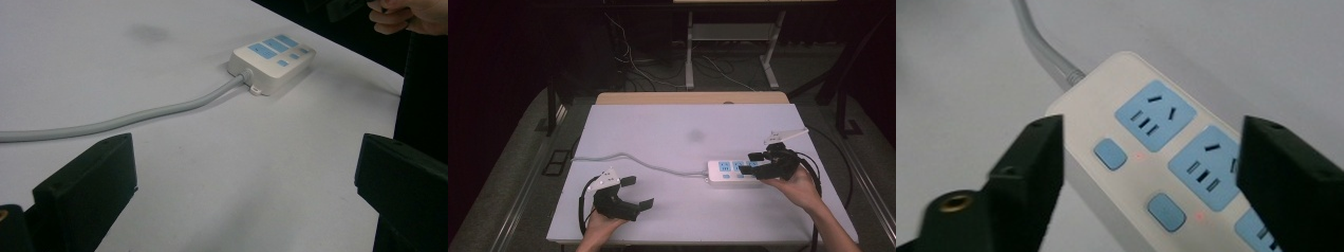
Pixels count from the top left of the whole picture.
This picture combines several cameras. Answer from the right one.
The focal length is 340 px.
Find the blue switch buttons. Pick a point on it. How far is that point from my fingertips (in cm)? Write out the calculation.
Where the fingertips would meet: pixel (1144, 133), depth ≈ 11.2 cm
Blue switch buttons: pixel (1111, 154), depth ≈ 17.8 cm
Forward = object depth - fingertip depth = 17.8 - 11.2 = 6.6 cm
Right of the fingertips ≈ -1.2 cm
Down from the fingertips ≈ 1.5 cm
Total distance = sqrt(forward^2 + right^2 + down^2) = sqrt(6.6^2 + (-1.2)^2 + 1.5^2) = 6.9 cm
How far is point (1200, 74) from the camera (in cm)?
22.7
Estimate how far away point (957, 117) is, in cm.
24.7
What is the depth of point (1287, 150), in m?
0.08
